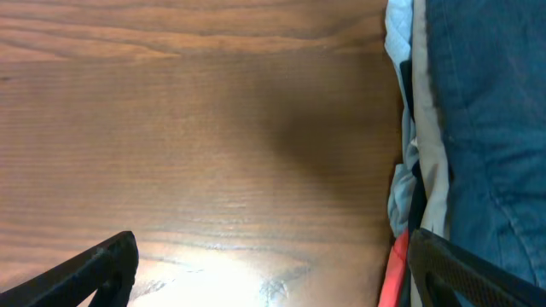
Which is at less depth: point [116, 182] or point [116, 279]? That would be point [116, 279].
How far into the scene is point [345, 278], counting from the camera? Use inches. I'd estimate 8.4in.
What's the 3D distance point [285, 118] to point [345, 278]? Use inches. Approximately 5.4in.
